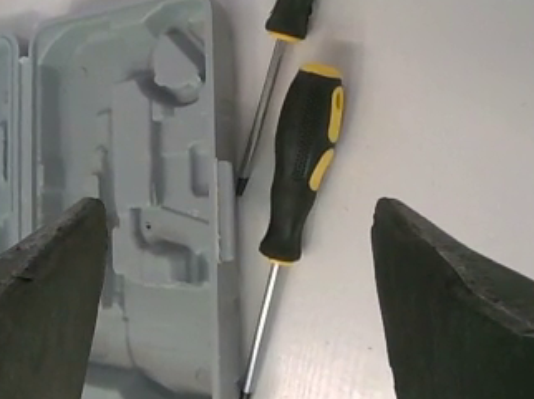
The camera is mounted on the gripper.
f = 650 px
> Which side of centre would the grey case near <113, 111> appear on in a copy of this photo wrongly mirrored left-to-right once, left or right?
right
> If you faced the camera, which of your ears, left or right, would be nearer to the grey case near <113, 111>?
right
